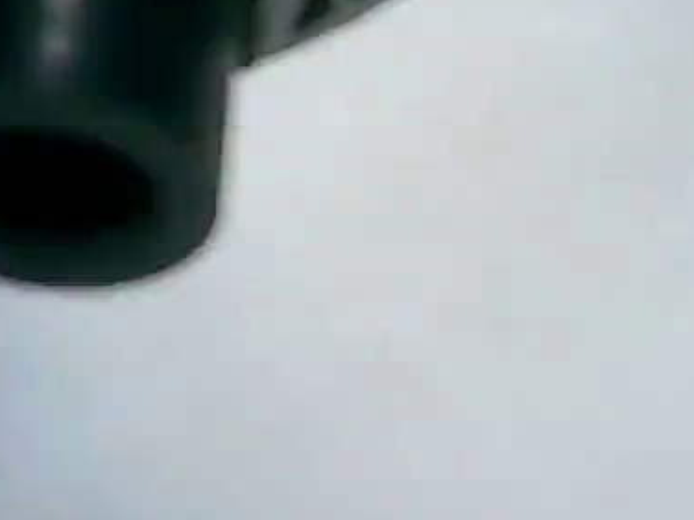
If I'm looking through this camera, how far away is the surface at (143, 318)?
approximately 8.0 inches
Let me know the depth of the surface at (371, 34).
approximately 7.9 inches
how far the surface at (157, 390) from the surface at (659, 185)
approximately 5.4 inches
Q: distance between the surface at (143, 318) and the surface at (371, 34)?
approximately 3.4 inches
Report the depth value at the surface at (157, 390).
approximately 8.2 inches
Let me know the depth of the surface at (659, 185).
approximately 8.5 inches
